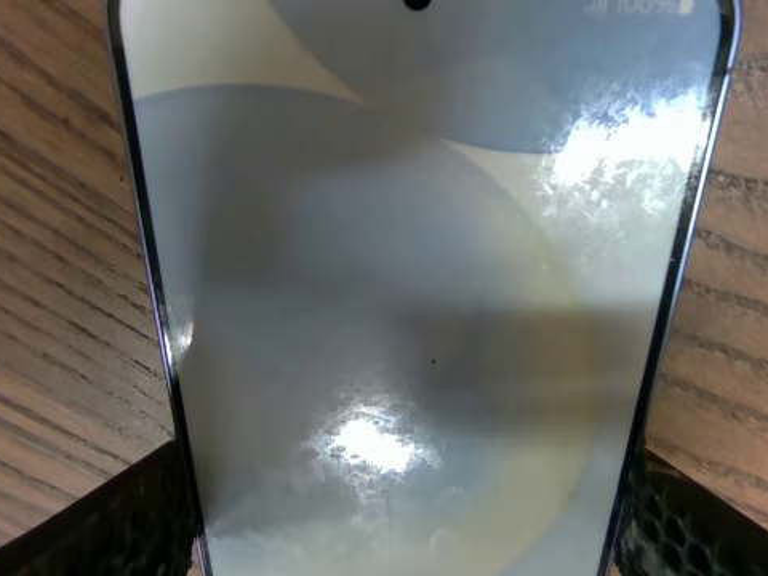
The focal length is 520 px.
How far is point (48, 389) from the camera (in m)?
0.09
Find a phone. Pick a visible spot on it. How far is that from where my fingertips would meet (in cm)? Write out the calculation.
Where the fingertips would meet: at (410, 472), depth ≈ 9.5 cm
Phone: at (420, 162), depth ≈ 6.9 cm
Forward = object depth - fingertip depth = 6.9 - 9.5 = -2.6 cm
Right of the fingertips ≈ 0.1 cm
Down from the fingertips ≈ -5.0 cm
Straight-line distance = √(forward² + right² + down²) = √((-2.6)² + 0.1² + (-5.0)²) = 5.6 cm
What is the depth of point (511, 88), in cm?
6.5
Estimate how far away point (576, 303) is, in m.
0.08
